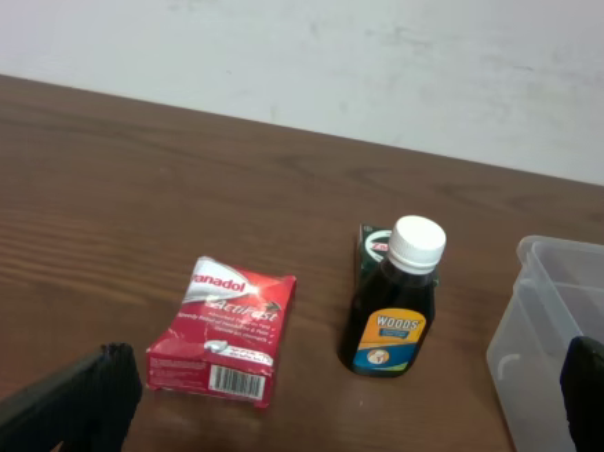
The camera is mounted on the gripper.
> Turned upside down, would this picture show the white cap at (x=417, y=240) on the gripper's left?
Yes
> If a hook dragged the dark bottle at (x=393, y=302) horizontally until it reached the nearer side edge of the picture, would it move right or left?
Right
